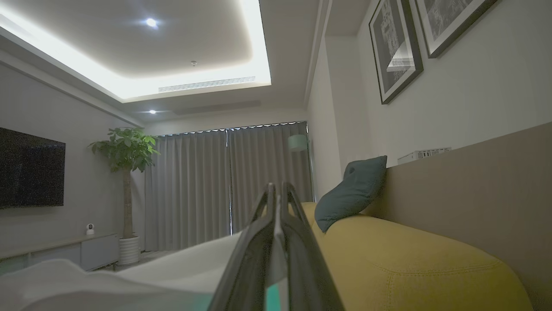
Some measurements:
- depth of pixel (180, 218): 146.4 in
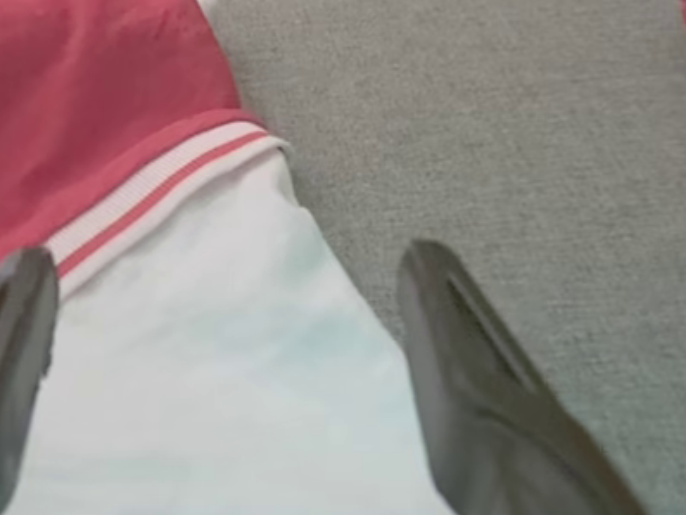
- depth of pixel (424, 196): 8.0 in
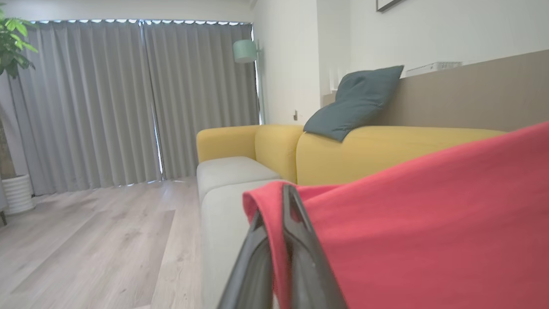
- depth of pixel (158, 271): 48.3 in
